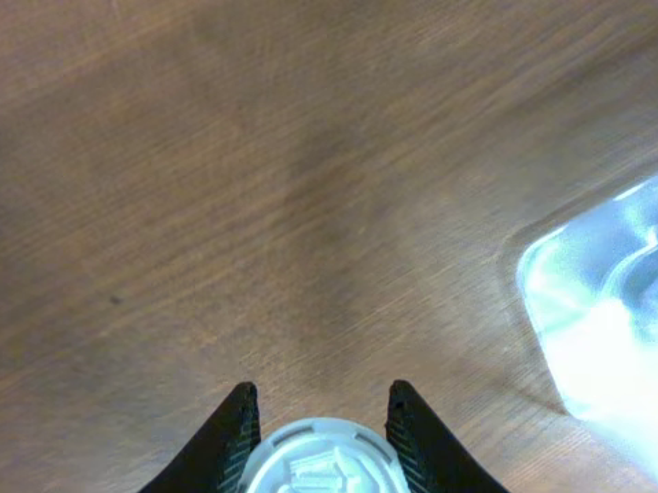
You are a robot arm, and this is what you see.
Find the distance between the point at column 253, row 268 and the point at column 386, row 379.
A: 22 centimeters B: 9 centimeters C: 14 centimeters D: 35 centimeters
B: 9 centimeters
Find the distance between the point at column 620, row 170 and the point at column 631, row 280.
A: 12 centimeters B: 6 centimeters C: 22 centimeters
B: 6 centimeters
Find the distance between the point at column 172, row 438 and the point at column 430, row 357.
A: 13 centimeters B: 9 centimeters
A: 13 centimeters
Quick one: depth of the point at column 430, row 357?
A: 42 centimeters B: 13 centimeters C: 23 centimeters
C: 23 centimeters
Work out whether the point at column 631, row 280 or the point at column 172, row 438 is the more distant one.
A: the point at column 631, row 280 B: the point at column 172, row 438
A: the point at column 631, row 280
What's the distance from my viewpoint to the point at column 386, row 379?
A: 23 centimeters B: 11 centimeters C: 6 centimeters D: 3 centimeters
A: 23 centimeters
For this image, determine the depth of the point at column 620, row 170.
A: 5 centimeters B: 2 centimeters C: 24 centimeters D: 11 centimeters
C: 24 centimeters
